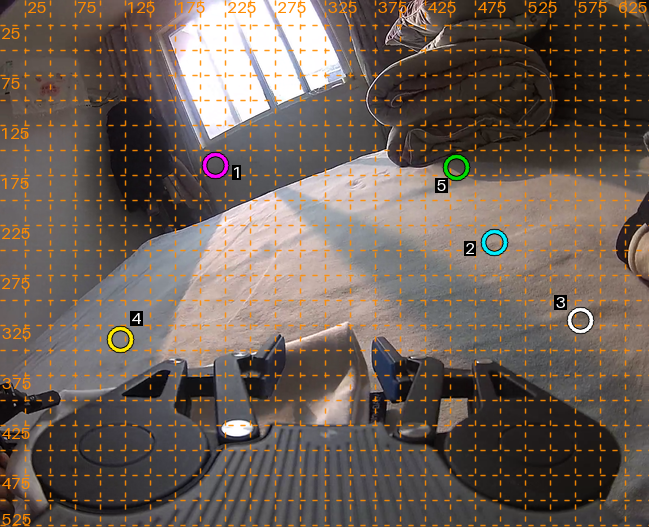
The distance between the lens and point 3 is 5.3 in.
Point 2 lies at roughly 9.8 in from the camera.
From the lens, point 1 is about 90.0 in away.
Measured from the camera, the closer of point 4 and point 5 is point 4.
